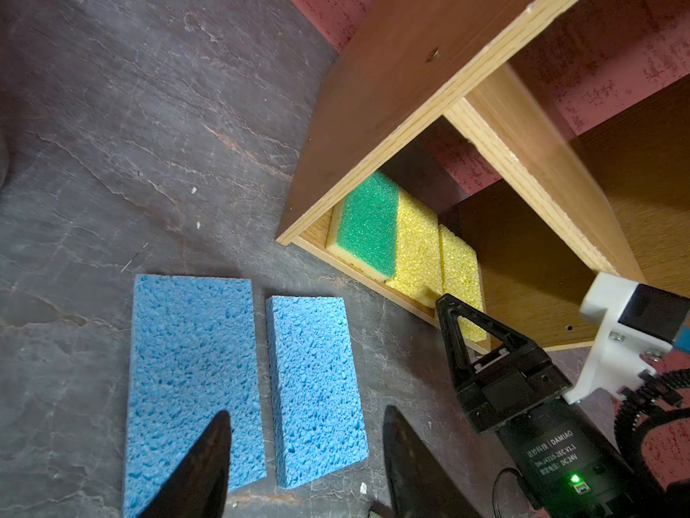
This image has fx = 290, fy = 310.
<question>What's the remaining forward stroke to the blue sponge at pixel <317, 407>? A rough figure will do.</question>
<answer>3 inches</answer>
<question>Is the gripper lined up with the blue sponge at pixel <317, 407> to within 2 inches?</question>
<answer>Nope</answer>
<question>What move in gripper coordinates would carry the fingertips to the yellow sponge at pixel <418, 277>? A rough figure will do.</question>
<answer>5 inches right / 3 inches down / 8 inches forward</answer>
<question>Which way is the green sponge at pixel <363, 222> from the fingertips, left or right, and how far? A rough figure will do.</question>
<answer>2 inches right</answer>
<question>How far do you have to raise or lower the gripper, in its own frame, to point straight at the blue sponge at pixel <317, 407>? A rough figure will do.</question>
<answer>4 inches down</answer>
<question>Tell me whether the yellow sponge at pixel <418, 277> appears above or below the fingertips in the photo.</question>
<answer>Above</answer>
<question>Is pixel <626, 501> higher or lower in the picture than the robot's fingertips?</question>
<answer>Lower</answer>
